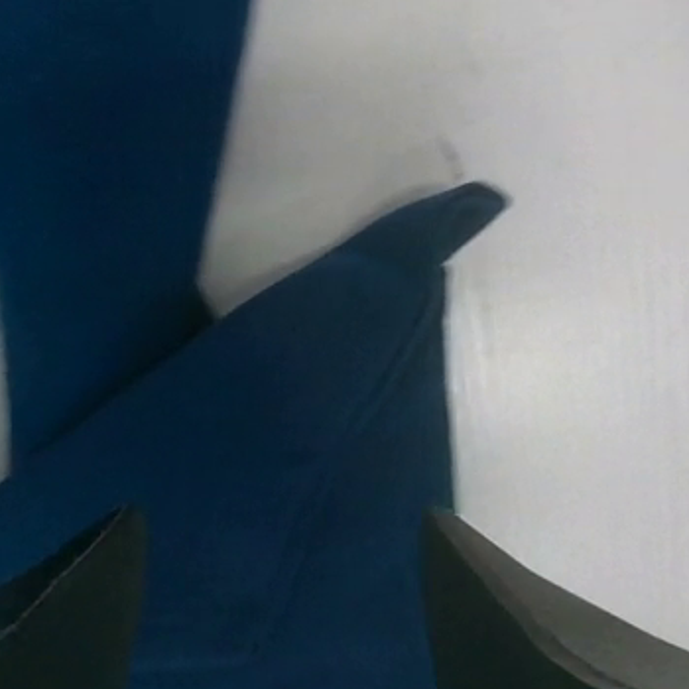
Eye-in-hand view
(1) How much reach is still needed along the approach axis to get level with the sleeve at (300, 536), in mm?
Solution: 40 mm
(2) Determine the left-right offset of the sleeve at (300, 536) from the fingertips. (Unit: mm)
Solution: right by 7 mm
